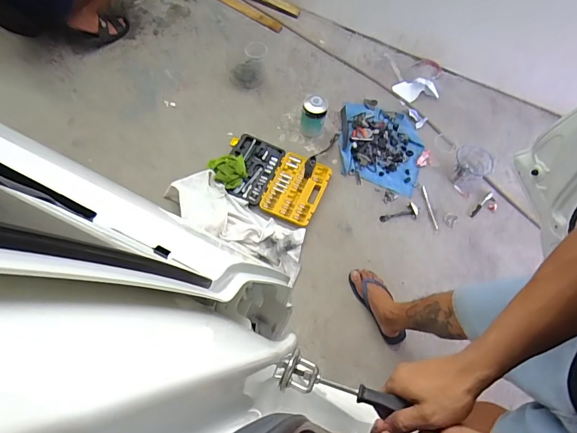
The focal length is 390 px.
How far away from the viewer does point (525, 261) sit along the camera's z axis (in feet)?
4.650

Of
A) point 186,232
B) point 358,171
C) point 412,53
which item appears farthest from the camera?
point 412,53

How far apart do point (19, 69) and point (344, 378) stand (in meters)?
1.865

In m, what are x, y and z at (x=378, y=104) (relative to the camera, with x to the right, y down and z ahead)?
(0.406, -0.504, 1.732)

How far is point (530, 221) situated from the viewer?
1526mm

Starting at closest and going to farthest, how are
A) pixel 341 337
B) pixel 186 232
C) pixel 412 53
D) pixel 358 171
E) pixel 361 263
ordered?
pixel 186 232
pixel 341 337
pixel 361 263
pixel 358 171
pixel 412 53

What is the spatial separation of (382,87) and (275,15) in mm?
700

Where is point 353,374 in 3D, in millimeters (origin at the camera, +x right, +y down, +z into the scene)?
(207, 497, 1212)

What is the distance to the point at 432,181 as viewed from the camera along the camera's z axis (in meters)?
1.598

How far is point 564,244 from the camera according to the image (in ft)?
1.339

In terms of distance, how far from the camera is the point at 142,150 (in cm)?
154.1

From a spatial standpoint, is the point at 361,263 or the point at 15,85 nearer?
the point at 361,263

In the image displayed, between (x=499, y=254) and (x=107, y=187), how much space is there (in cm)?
142.6

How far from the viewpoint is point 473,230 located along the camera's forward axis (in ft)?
4.881

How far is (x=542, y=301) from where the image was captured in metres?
0.404

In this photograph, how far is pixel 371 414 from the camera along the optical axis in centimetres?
86.3

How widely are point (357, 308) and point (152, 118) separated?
1123 millimetres

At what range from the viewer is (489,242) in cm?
146.9

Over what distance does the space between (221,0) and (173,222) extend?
2.021 meters

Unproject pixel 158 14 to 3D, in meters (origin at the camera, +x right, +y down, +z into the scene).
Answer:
(-0.663, -1.036, 1.980)

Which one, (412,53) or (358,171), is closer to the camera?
(358,171)

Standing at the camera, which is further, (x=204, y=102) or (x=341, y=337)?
(x=204, y=102)

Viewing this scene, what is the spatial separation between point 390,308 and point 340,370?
253 millimetres
